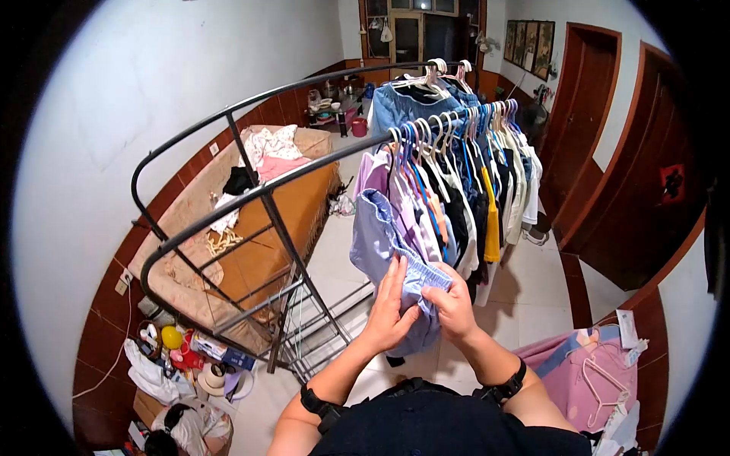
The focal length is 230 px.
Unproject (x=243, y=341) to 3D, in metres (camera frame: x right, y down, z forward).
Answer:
(-0.682, 0.550, 1.082)

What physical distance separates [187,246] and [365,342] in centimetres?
167.7

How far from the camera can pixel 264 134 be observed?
1953 millimetres

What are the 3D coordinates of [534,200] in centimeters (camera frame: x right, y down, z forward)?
(62.0, -15.4, 69.3)

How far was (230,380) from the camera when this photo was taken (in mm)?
1191

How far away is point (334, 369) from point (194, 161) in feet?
6.579

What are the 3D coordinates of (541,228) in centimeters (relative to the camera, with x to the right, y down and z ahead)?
(175.8, -13.8, 188.1)

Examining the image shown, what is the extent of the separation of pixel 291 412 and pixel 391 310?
259mm

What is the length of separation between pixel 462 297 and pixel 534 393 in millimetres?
242

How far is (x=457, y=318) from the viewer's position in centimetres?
28.7

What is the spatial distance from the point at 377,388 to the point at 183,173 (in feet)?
6.857

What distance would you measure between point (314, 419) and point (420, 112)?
0.994 meters

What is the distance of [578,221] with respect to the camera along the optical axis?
1.365m

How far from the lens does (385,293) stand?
36.2cm

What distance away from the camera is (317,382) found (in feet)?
1.089

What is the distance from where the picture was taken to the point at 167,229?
3.646 feet

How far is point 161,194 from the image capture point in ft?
4.100

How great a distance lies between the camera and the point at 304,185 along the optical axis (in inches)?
56.87
